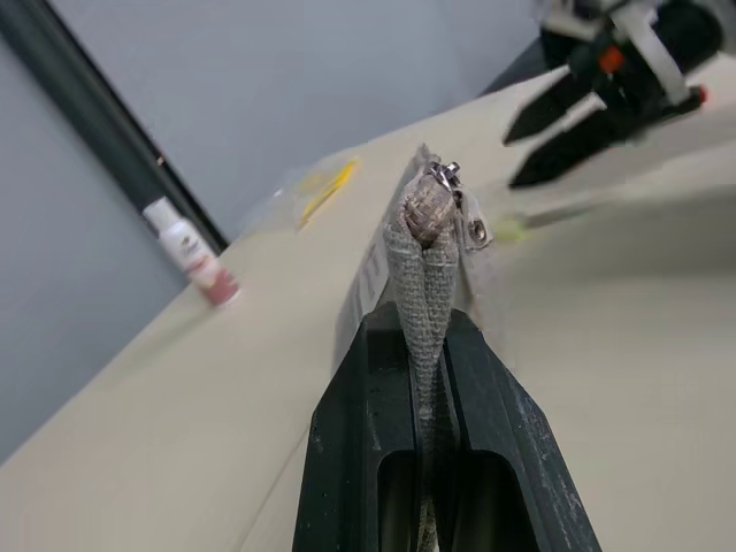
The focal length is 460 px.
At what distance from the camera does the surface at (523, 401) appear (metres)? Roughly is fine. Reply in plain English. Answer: The surface at (523, 401) lies at roughly 0.07 m from the camera.
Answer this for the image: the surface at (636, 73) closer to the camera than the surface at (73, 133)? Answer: Yes
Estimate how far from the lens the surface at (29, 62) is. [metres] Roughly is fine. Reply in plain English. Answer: The surface at (29, 62) sits 0.78 m from the camera.
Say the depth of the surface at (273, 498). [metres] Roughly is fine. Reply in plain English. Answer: The depth of the surface at (273, 498) is 0.28 m.
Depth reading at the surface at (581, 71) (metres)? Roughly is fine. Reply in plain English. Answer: The camera is separated from the surface at (581, 71) by 0.28 m.
